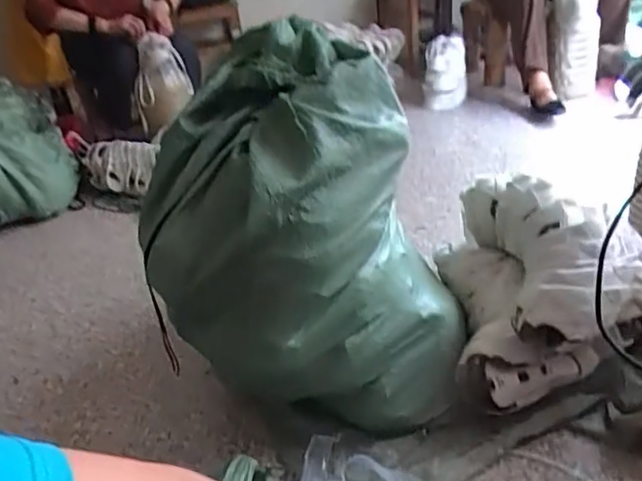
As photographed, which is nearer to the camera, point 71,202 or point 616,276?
point 616,276

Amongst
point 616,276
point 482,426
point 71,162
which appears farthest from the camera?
point 71,162

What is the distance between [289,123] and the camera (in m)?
0.891

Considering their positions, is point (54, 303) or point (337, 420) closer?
point (337, 420)

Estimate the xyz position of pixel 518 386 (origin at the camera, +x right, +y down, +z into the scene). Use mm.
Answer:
(327, 243, 992)

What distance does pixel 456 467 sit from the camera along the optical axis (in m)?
0.973

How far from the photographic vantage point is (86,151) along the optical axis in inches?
86.06

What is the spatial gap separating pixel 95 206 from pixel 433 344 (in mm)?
1369

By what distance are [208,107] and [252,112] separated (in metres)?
0.070

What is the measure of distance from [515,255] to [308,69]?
1.639 ft

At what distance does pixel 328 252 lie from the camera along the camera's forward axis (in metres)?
0.883

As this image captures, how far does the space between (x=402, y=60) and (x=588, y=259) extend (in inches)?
72.16

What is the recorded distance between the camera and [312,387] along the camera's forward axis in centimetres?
97.8

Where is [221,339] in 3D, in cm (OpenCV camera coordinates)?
(-14.9, 15.0, 91.7)

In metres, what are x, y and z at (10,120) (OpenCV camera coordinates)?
(-0.910, -0.354, 1.800)

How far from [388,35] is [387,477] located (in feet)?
6.585

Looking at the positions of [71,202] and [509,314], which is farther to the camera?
[71,202]

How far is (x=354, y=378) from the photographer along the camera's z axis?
0.967 m

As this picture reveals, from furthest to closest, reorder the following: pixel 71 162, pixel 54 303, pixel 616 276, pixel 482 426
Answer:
pixel 71 162 > pixel 54 303 > pixel 482 426 > pixel 616 276

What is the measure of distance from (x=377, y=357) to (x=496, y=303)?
240mm

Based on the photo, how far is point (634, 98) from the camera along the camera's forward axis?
6.846 ft

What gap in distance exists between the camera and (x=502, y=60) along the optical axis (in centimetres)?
270.9

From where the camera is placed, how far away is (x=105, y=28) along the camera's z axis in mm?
1945
